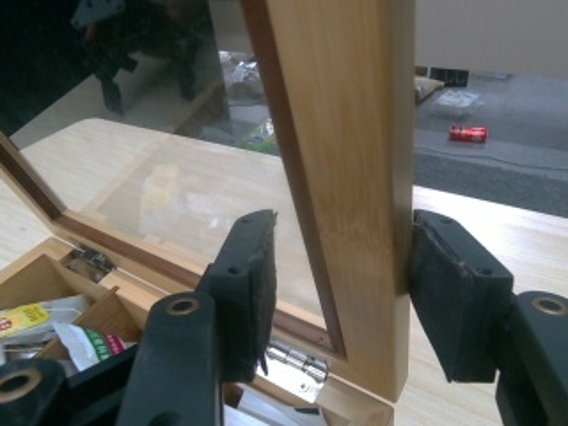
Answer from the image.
spatial distance the point at x=341, y=224 to the point at x=490, y=70 (inches): 57.5
the point at x=490, y=70 to the point at x=176, y=332 depth separation (inches): 47.5
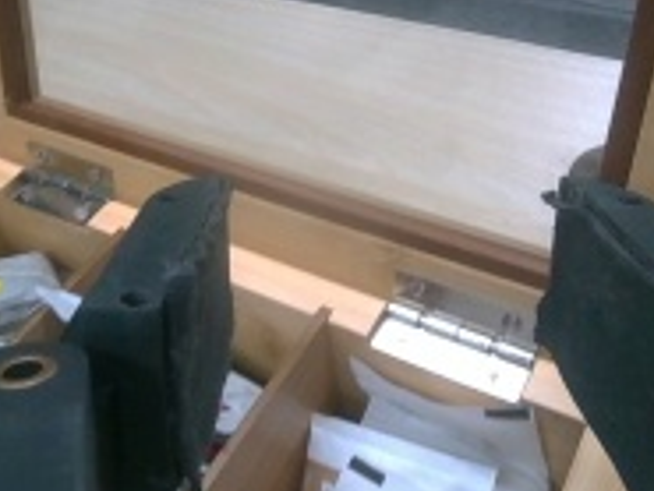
spatial distance the point at x=256, y=468 to the point at x=203, y=111 (inches): 3.9
the point at x=40, y=146 to the point at x=358, y=443 depth separation (inches): 1.9
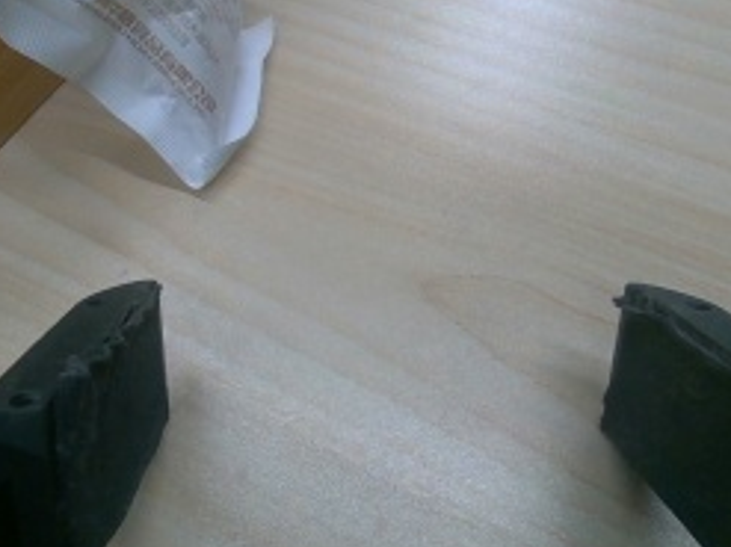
spatial distance the point at x=581, y=25 to the point at x=670, y=391 (inches): 4.3
the point at x=673, y=36 to the point at x=45, y=382 depth separation (inches): 3.7
